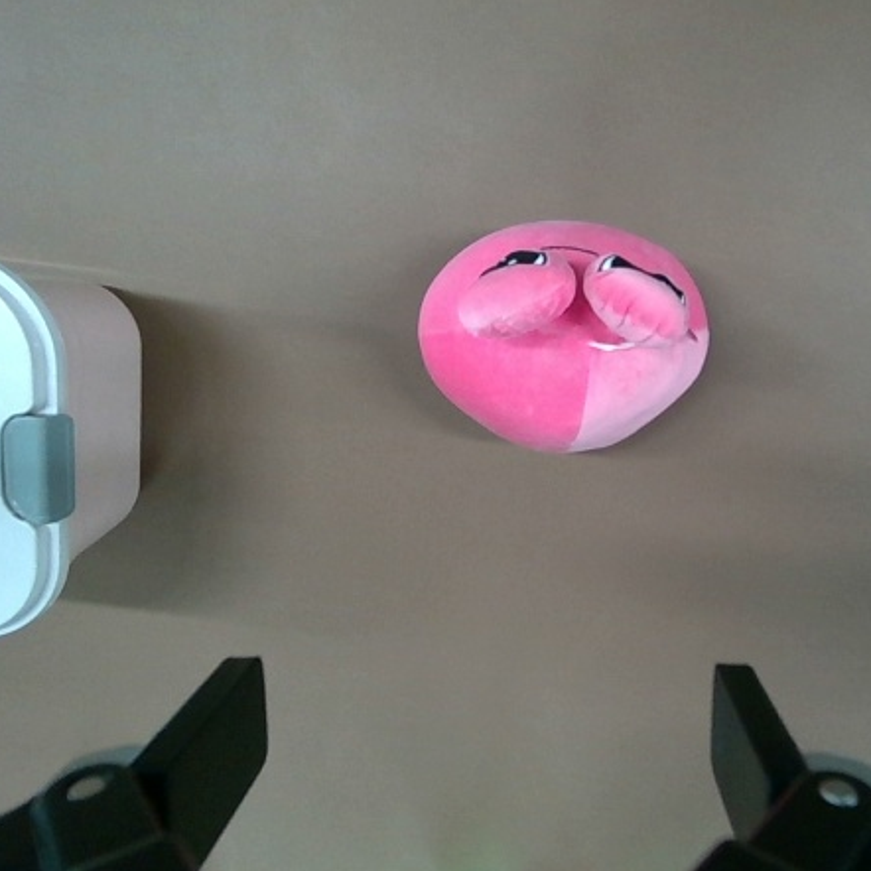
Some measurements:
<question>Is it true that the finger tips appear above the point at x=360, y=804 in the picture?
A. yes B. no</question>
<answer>A.</answer>
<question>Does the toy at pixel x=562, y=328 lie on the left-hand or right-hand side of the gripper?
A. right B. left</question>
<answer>A.</answer>
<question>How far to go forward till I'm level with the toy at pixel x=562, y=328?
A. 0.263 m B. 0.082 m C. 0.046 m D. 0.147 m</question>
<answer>A.</answer>
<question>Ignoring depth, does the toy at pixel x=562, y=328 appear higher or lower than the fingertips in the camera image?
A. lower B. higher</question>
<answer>B.</answer>
